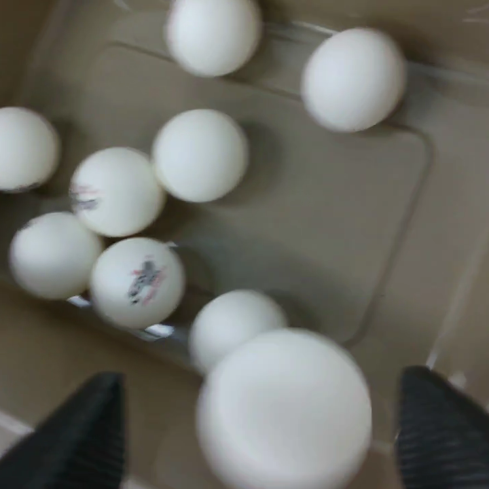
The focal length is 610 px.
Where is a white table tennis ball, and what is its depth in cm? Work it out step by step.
Pixel: (11, 138)
Endpoints: (12, 106), (12, 191)
Span in pixels = 191 − 106 = 85 px
Real span ≈ 3.8 cm
Depth = focal length × real span ÷ span in pixels = 610 × 3.8 ÷ 85 = 27.3 cm
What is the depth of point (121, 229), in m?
0.269
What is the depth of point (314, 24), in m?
0.270
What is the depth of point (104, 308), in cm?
25.9
